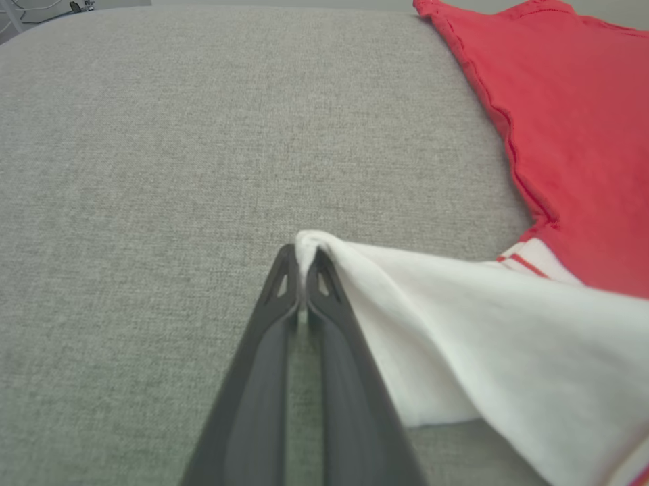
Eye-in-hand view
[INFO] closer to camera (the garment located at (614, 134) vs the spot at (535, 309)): The spot at (535, 309).
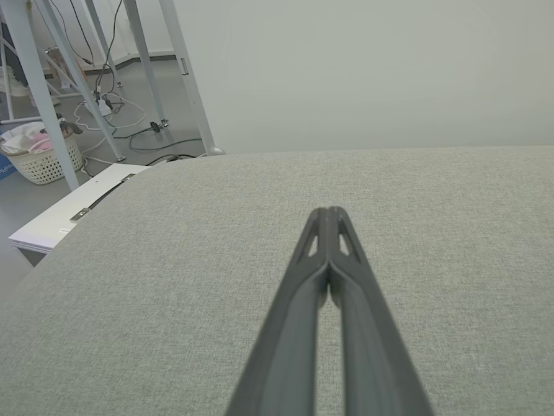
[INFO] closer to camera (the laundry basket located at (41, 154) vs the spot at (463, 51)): The spot at (463, 51).
